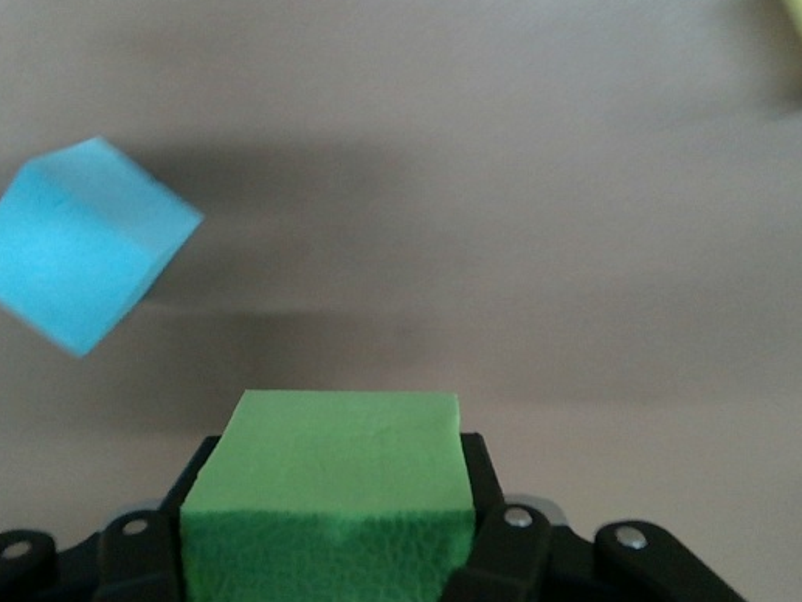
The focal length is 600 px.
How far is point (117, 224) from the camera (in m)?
0.234
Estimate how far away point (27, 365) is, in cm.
31.5
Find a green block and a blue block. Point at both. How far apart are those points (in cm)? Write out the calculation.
Green block: at (329, 500), depth ≈ 11.7 cm
Blue block: at (81, 233), depth ≈ 22.9 cm
Gap across the image ≈ 11.8 cm
Depth gap = 22.9 − 11.7 = 11.2 cm
Straight-line distance = √(gap across the image² + depth gap²) = √(11.8² + 11.2²) = 16.3 cm
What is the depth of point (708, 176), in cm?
27.3
